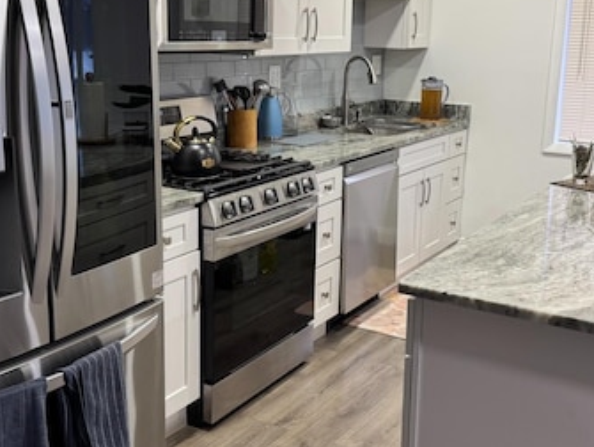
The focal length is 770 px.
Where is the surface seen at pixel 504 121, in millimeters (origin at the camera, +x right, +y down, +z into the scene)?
(1375, -677, 5046)

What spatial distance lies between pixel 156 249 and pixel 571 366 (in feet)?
3.98

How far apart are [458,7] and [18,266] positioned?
12.9ft

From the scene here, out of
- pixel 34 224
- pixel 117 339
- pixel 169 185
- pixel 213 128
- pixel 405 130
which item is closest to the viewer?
pixel 34 224

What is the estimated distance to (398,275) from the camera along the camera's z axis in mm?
4553

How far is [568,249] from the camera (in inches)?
88.5

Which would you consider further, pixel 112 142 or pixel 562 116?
pixel 562 116

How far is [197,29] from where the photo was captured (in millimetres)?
3013

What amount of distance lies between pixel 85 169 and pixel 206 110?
177 centimetres

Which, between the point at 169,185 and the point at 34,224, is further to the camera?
the point at 169,185

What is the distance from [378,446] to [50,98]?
1832 millimetres

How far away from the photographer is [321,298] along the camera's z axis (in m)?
3.75

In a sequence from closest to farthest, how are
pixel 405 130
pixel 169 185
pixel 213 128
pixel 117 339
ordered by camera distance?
pixel 117 339
pixel 169 185
pixel 213 128
pixel 405 130

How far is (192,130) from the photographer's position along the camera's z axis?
136 inches

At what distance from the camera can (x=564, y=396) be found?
1825mm

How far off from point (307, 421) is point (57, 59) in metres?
1.85

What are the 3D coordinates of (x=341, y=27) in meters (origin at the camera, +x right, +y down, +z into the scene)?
(0.24, -1.06, 4.12)

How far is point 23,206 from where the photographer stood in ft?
6.07

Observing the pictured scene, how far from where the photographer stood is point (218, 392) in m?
3.03

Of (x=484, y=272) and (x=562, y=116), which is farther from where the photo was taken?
(x=562, y=116)

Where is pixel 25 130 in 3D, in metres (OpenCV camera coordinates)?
(-0.63, -0.22, 1.81)

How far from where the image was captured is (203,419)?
10.0 feet

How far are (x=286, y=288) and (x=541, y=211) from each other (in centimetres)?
115
